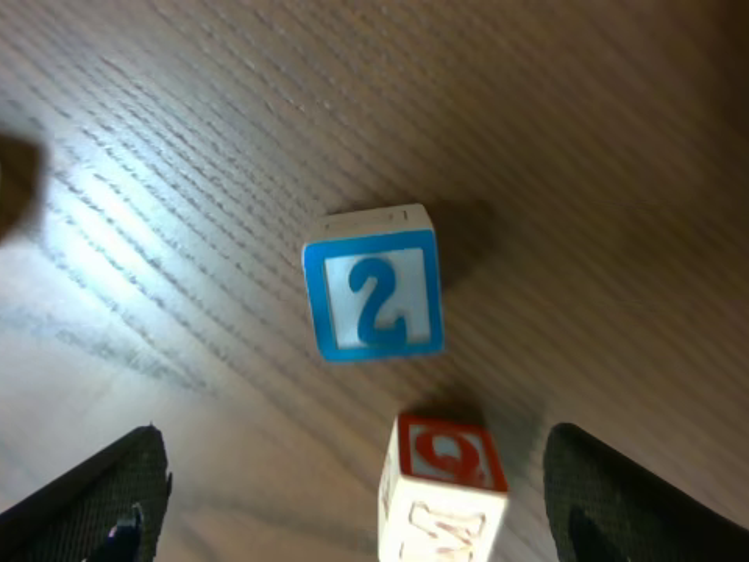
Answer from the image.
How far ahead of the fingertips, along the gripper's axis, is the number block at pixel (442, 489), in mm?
24

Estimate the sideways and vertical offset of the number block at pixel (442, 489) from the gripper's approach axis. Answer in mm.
right: 24, then down: 32

